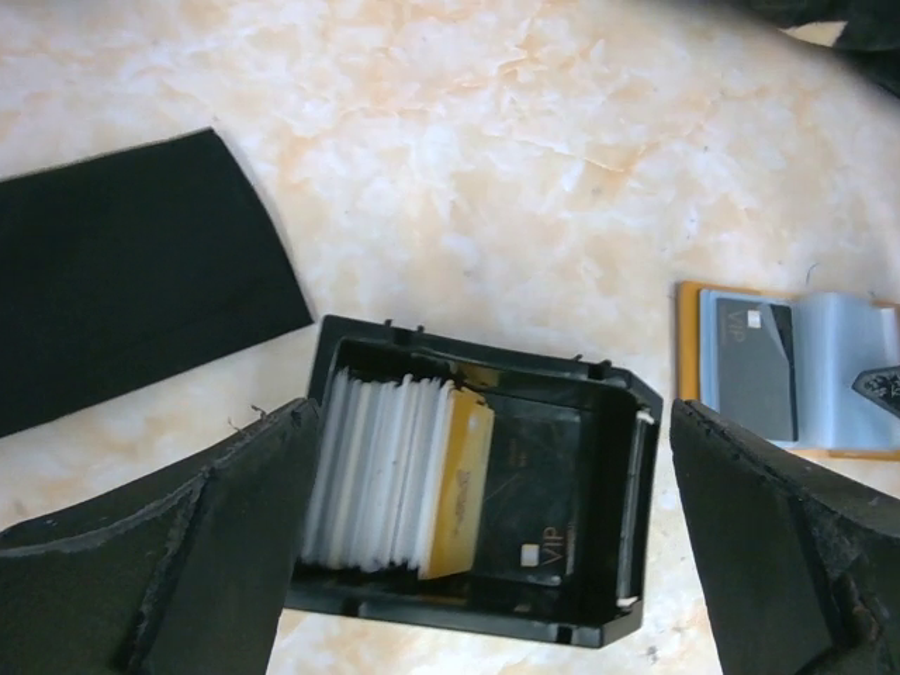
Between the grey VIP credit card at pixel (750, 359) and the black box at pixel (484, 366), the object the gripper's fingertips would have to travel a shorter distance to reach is the black box.
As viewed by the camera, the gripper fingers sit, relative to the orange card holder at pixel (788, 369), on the left.
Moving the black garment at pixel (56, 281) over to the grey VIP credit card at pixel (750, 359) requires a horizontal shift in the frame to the right.
